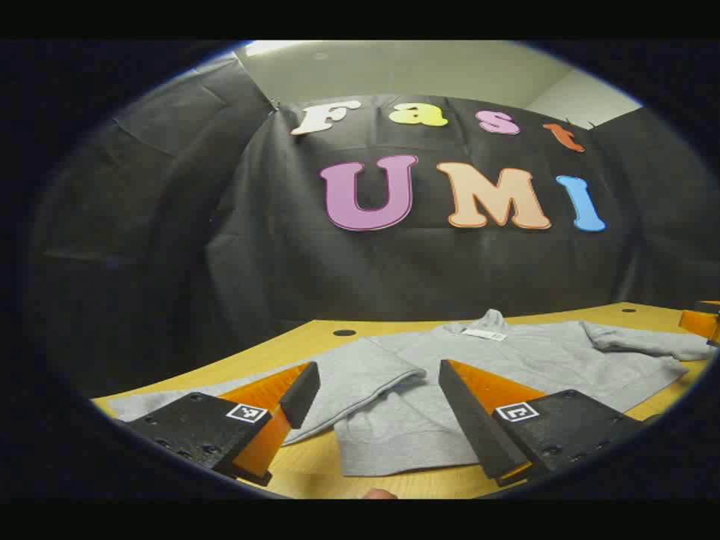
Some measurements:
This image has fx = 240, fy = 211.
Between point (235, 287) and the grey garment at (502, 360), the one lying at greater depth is point (235, 287).
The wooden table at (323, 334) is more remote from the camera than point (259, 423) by 48.2 cm.
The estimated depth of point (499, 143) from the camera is 61.4 cm.
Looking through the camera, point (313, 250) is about 67.6 cm away.
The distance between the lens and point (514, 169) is 59.4 cm.
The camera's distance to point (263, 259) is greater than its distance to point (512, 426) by 65.4 cm.
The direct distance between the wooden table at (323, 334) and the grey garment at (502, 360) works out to 40.1 cm.
